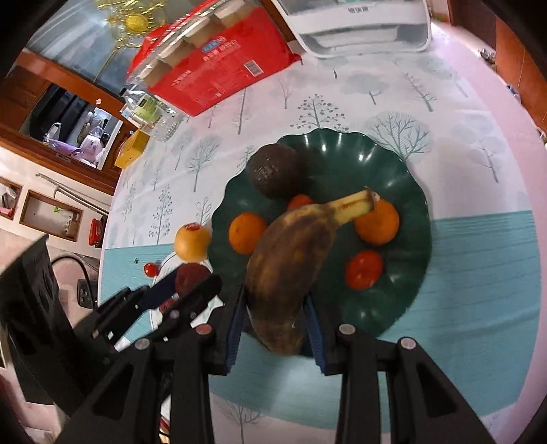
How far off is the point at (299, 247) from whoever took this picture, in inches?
approximately 3.9 in
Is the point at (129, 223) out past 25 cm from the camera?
yes
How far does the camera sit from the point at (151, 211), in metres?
approximately 0.405 m
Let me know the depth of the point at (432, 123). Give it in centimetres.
approximately 17.4 cm
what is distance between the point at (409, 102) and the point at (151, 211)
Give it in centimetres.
approximately 51.5 cm
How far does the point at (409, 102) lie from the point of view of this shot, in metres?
approximately 0.193 m
